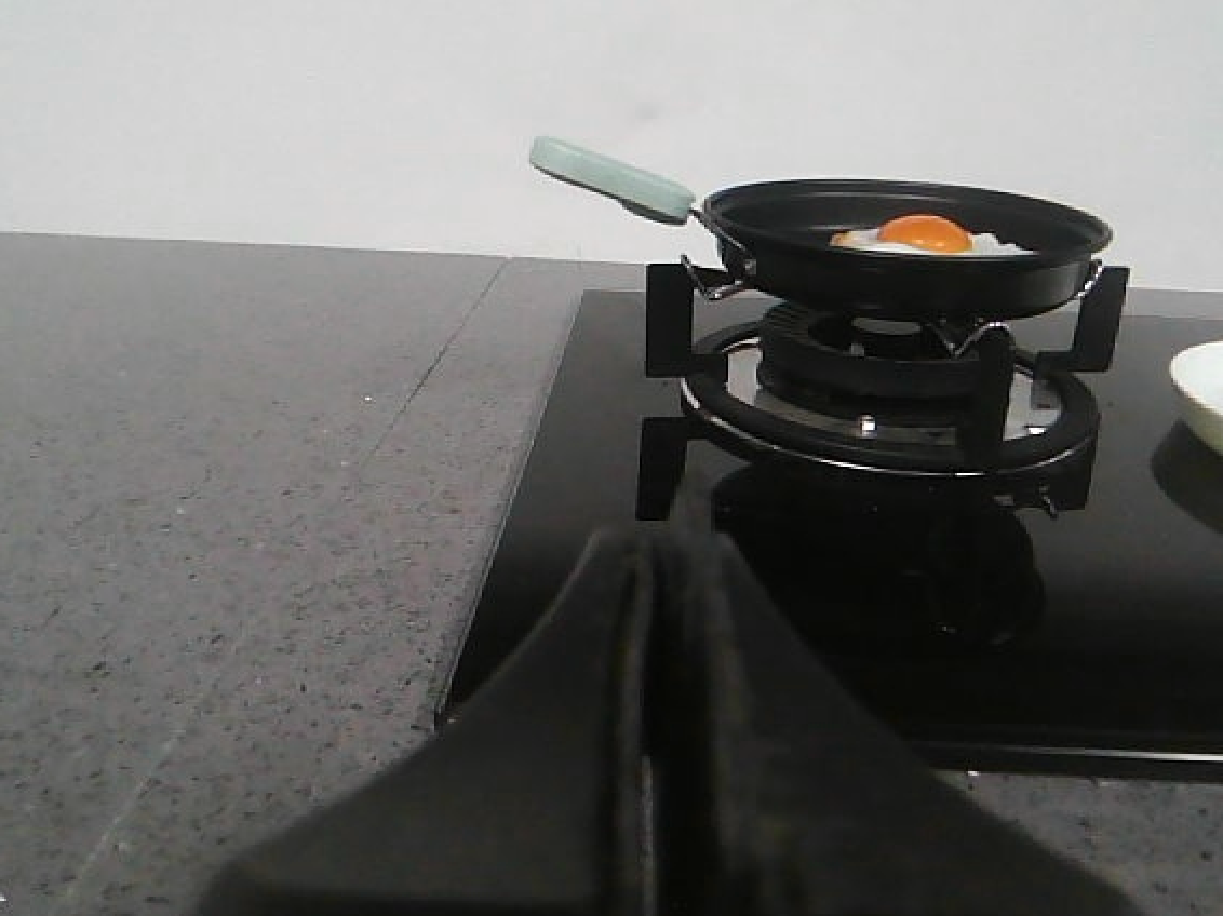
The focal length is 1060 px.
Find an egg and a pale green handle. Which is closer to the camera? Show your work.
Egg: at (912, 234), depth ≈ 45.7 cm
Pale green handle: at (649, 195), depth ≈ 38.8 cm
Depths: 38.8 < 45.7
Answer: pale green handle
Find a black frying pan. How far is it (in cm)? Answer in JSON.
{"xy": [1038, 281], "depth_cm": 38.0}
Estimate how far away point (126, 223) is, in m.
0.73
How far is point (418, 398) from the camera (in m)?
0.47
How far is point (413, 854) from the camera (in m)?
0.06
